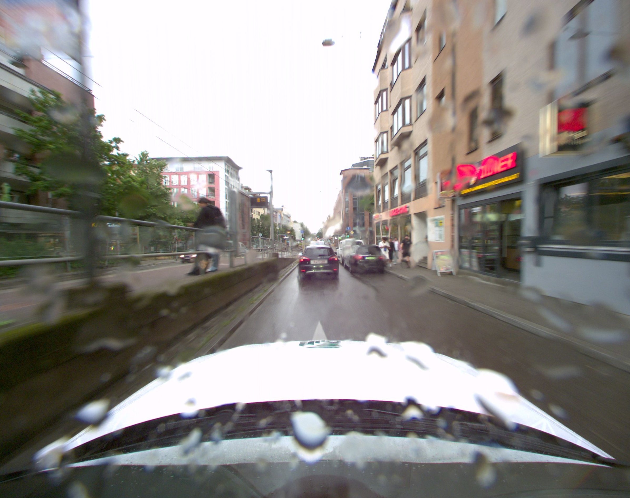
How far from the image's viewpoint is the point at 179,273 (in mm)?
5664

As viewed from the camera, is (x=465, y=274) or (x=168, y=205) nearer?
(x=465, y=274)

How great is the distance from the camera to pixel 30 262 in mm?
2035

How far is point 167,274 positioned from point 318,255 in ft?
19.9

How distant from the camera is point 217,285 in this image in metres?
5.11

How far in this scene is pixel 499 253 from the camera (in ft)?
31.1

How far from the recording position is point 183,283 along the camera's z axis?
3.96 meters

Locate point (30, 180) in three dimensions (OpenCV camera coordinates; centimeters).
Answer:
(-1740, -414, 1566)

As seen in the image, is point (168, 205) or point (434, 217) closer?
point (434, 217)

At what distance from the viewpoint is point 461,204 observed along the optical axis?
9.79m

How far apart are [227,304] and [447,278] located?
24.8 ft

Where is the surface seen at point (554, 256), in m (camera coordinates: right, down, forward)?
(5.58, 0.17, 5.93)

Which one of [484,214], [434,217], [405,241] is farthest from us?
[405,241]

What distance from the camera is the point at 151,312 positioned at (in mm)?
3119

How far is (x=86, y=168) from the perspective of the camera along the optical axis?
252 centimetres

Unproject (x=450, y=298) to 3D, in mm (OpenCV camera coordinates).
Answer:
(3617, 1311, 6826)

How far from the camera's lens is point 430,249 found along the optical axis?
12.5 metres

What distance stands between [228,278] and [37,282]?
12.0 feet

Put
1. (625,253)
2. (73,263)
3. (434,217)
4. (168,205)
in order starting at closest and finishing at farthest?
(73,263) < (625,253) < (434,217) < (168,205)

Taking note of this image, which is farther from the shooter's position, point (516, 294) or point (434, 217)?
point (434, 217)

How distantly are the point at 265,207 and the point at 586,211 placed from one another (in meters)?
11.1

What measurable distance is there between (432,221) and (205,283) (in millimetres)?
11031

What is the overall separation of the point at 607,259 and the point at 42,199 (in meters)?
30.2
